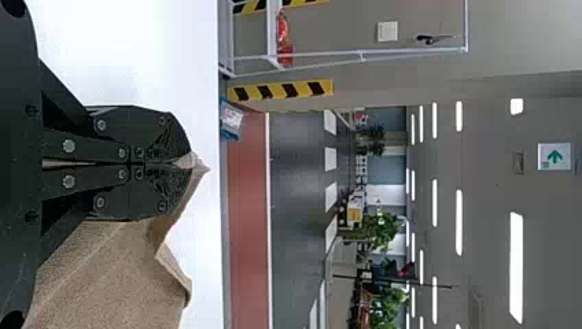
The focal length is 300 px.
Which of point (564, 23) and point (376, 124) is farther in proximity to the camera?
point (376, 124)

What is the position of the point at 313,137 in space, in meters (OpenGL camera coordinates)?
(0.416, 0.471, -5.522)

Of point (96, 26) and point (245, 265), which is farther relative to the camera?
point (245, 265)

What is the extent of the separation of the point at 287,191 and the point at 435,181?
18.803ft

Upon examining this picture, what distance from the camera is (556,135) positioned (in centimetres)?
269.8

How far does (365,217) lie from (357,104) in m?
7.842

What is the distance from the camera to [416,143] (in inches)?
435.85

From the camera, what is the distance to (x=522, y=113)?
332.0 cm

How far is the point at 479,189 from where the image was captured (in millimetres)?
4729

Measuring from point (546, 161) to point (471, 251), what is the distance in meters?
3.281

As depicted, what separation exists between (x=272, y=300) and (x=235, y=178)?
167.5 centimetres

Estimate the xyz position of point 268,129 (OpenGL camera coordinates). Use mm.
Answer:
(-245, 362, -3206)

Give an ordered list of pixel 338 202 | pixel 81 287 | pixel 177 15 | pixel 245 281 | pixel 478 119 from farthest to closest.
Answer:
1. pixel 338 202
2. pixel 478 119
3. pixel 245 281
4. pixel 177 15
5. pixel 81 287

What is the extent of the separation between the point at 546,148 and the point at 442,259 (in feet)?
18.456

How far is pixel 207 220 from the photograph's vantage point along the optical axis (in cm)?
51.4

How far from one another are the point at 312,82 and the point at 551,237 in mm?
2765

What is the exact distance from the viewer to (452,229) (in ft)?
21.103

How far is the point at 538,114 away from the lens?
2.984 m

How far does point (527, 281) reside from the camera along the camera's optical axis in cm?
322.3

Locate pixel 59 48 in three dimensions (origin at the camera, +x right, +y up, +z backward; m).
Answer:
(-0.226, 0.112, -0.287)

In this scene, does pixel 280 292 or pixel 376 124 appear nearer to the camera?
pixel 280 292

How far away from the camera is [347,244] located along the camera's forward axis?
9.333 m

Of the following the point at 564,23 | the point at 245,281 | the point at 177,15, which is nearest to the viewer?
the point at 177,15
